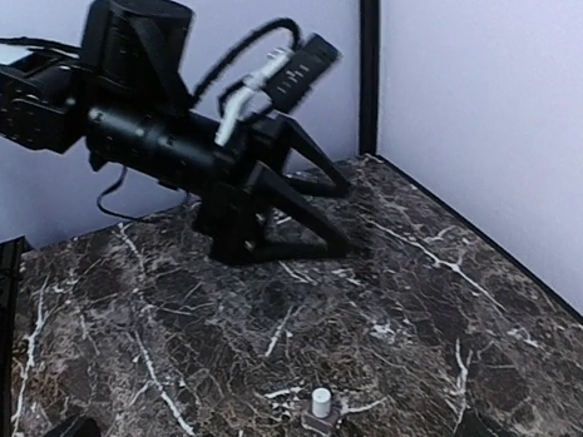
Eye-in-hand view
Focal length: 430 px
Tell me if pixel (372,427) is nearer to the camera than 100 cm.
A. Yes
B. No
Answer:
A
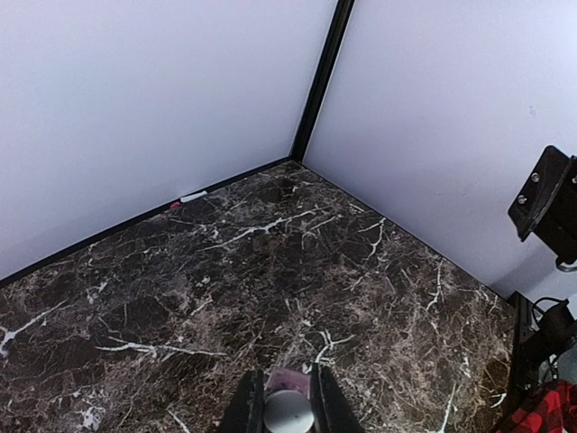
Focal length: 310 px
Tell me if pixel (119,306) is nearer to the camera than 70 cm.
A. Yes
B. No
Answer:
A
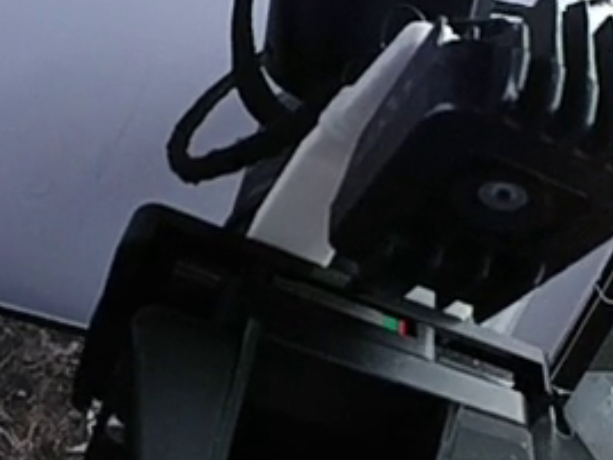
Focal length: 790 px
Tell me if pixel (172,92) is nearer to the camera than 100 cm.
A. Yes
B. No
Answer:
A
